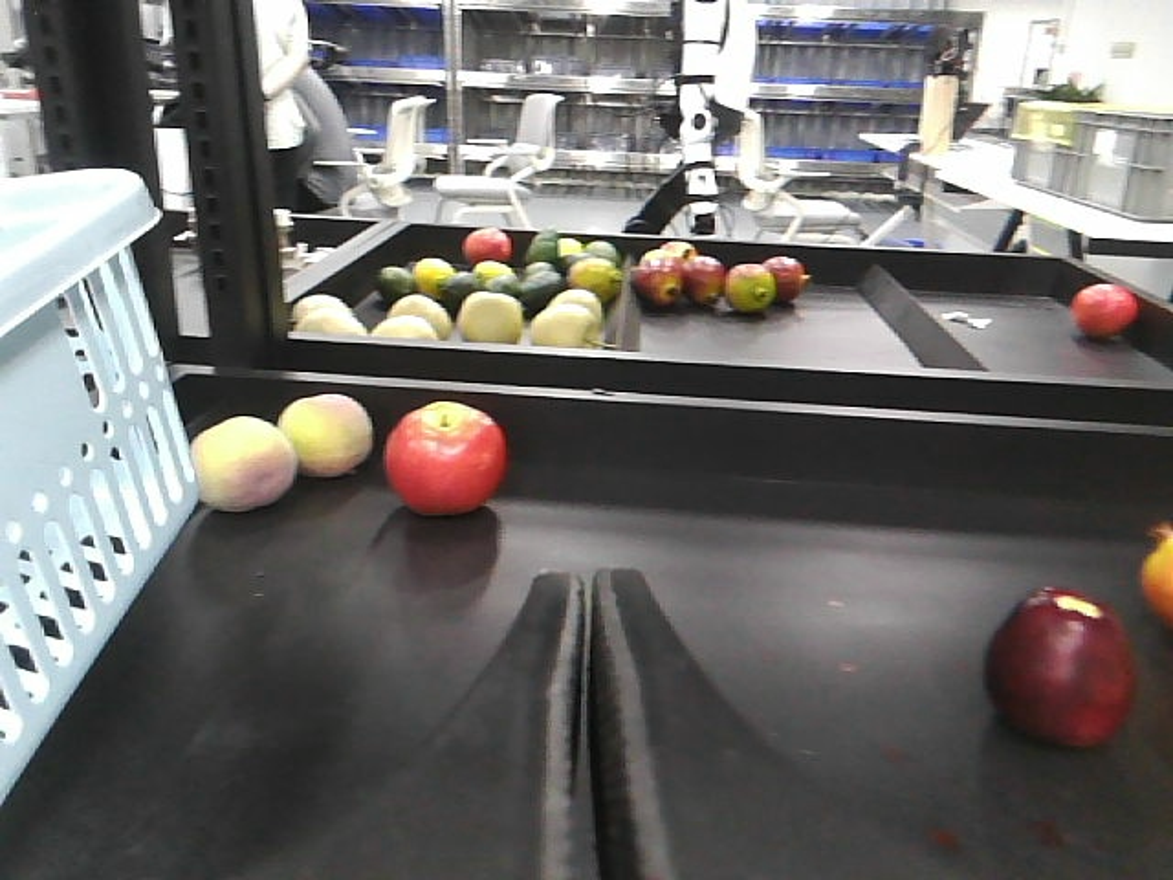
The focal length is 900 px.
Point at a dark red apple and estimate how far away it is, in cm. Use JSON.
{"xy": [789, 274], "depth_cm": 142.7}
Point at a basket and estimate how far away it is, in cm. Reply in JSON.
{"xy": [99, 494], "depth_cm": 35.9}
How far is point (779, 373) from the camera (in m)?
0.929
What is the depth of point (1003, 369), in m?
1.173
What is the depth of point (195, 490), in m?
0.455
